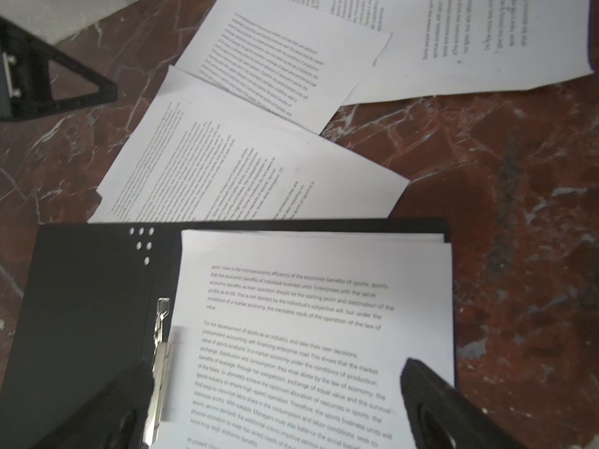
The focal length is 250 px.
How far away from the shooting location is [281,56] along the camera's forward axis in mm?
253

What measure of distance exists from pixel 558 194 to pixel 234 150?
0.237 metres

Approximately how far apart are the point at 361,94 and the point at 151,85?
27.3 cm

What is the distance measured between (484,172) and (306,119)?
0.136 meters

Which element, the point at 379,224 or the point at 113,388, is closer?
the point at 113,388

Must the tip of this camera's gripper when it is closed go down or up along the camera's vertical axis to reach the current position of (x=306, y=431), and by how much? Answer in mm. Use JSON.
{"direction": "down", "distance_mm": 80}

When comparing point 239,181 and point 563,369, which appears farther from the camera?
point 239,181

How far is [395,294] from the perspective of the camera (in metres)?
0.173

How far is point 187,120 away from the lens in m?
0.276

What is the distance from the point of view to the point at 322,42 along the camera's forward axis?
24.1cm

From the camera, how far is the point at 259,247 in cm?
21.1

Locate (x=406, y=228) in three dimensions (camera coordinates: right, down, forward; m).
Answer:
(0.073, 0.003, 0.183)

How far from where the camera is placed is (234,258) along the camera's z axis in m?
0.216

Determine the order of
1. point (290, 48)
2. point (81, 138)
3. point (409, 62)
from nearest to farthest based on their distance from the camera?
point (409, 62), point (290, 48), point (81, 138)

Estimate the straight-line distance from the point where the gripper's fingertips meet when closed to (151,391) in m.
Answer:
0.045

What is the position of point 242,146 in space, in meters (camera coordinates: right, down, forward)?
(-0.058, -0.072, 0.245)

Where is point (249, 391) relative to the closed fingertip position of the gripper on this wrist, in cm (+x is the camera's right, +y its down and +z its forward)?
(-2.8, 6.7, 9.5)

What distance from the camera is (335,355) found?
0.579ft

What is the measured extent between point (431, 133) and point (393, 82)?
5.1 centimetres

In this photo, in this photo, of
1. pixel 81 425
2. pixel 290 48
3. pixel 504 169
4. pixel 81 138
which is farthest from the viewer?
pixel 81 138

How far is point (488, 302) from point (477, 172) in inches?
3.06

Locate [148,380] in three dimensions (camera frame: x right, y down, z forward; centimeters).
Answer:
(-5.5, 5.3, 8.5)

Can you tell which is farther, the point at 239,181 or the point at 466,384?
the point at 239,181

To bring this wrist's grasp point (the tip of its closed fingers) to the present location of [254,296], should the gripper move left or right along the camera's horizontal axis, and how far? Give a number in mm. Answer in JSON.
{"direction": "left", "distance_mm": 27}

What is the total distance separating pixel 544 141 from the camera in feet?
0.567

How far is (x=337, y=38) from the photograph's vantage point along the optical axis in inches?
9.31

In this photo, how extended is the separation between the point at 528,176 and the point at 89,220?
42.6 centimetres
